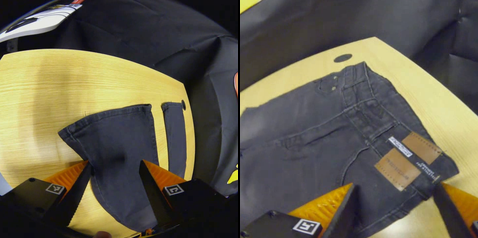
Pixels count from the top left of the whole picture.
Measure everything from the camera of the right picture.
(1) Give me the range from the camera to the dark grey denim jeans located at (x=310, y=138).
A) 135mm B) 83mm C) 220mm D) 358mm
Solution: C
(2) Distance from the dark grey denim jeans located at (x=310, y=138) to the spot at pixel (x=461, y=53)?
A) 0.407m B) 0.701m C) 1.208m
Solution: B
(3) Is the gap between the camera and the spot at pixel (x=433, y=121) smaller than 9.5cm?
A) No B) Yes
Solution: A
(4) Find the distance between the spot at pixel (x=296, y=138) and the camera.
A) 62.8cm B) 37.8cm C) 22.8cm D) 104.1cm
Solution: C
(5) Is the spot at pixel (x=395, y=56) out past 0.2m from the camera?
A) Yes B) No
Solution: A
